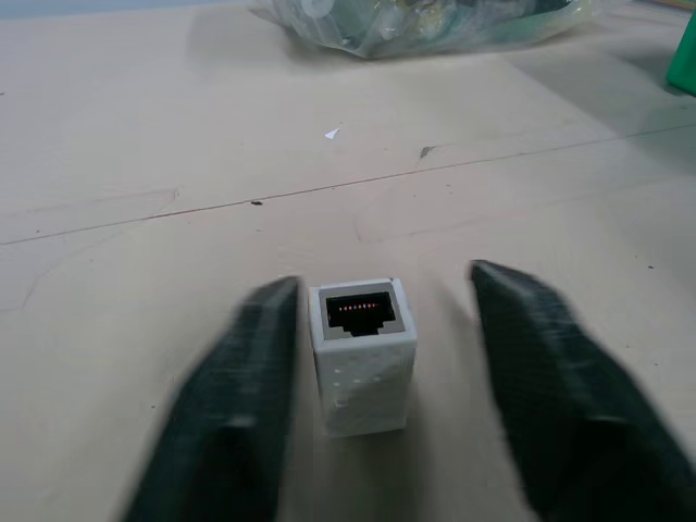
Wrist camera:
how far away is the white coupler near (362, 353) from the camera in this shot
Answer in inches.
Approx. 3.2 in
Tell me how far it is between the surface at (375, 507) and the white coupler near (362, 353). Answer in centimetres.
Approx. 3.1 cm
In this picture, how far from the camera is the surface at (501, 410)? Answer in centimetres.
Approx. 8.9 cm
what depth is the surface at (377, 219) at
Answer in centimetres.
Approx. 16.2 cm
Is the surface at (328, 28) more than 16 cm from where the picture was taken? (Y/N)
Y
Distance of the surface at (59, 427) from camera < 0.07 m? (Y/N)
N
